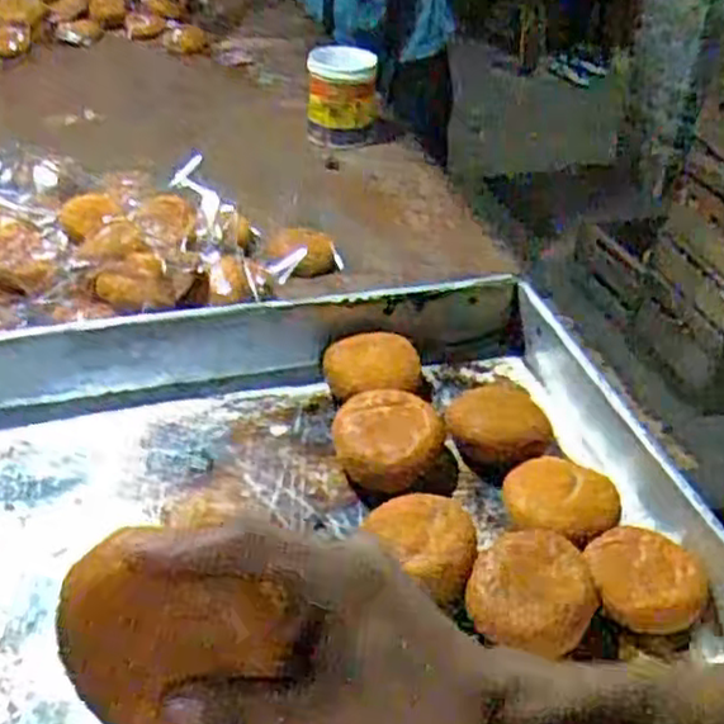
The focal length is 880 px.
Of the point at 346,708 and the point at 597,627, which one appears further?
the point at 597,627

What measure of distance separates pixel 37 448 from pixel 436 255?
0.732 m

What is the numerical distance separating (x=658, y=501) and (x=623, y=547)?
0.270 ft

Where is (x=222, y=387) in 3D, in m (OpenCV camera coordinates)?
(-0.120, 0.022, 0.764)

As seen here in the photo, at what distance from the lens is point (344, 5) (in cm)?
185.6

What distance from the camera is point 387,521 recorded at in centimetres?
59.7

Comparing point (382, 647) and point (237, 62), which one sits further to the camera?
point (237, 62)

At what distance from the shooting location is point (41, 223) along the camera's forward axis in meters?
1.073

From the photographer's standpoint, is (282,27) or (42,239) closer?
(42,239)

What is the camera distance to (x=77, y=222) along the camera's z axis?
1120 millimetres

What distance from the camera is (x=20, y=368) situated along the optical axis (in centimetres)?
70.9

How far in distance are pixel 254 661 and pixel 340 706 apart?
34 millimetres

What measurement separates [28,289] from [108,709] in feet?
2.374

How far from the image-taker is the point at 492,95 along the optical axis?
1.735 metres

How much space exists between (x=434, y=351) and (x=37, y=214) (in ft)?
1.886

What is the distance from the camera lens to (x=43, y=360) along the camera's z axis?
712 millimetres

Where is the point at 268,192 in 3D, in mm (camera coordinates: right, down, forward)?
(-182, -331, 1737)

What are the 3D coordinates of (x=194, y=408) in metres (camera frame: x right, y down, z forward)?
(-0.136, 0.038, 0.724)

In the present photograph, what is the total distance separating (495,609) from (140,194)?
77.1cm

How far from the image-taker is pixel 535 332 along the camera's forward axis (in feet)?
2.517

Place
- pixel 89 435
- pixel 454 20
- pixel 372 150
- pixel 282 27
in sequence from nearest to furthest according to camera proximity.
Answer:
1. pixel 89 435
2. pixel 372 150
3. pixel 454 20
4. pixel 282 27

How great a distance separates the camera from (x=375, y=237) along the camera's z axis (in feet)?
4.127

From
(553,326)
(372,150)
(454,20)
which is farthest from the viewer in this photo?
(454,20)
